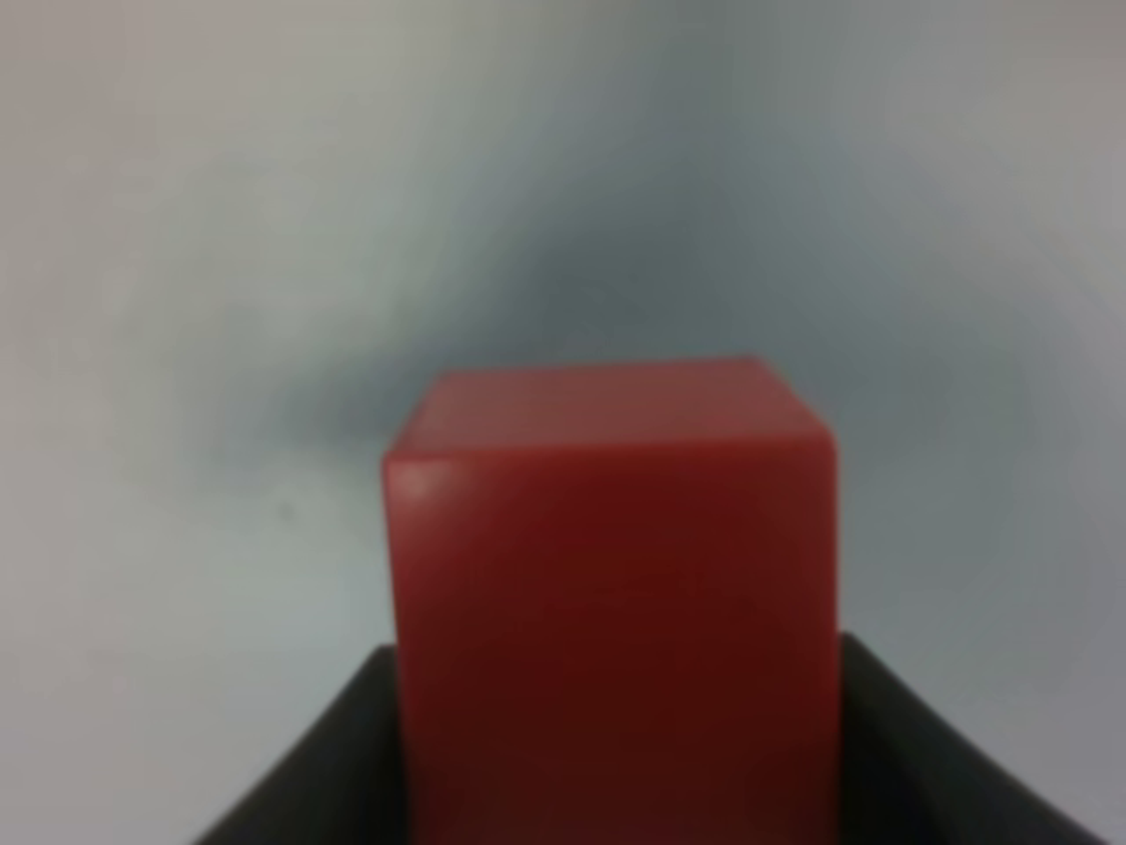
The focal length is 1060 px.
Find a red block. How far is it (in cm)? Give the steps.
Location: (611, 532)
Opposite edges: (396, 607), (834, 601)
Span in pixels = √((834 − 396)² + (607 − 601)²) = 438 px
True span ≈ 4.0 cm
Distance from the camera = focal length × true span / span in pixels = 1060 × 4.0 / 438 = 9.7 cm
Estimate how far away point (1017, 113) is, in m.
0.18
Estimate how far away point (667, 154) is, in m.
0.18
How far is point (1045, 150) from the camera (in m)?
0.19
